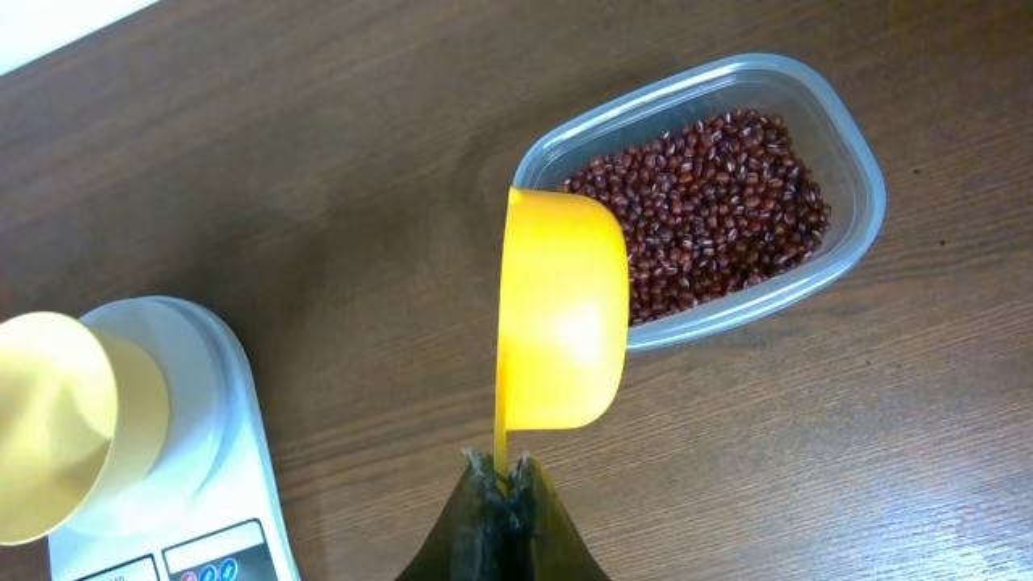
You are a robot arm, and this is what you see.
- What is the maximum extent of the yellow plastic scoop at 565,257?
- 5 centimetres
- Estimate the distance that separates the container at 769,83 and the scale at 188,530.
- 41 centimetres
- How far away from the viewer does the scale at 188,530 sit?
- 31 centimetres
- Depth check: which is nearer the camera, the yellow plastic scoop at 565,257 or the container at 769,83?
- the yellow plastic scoop
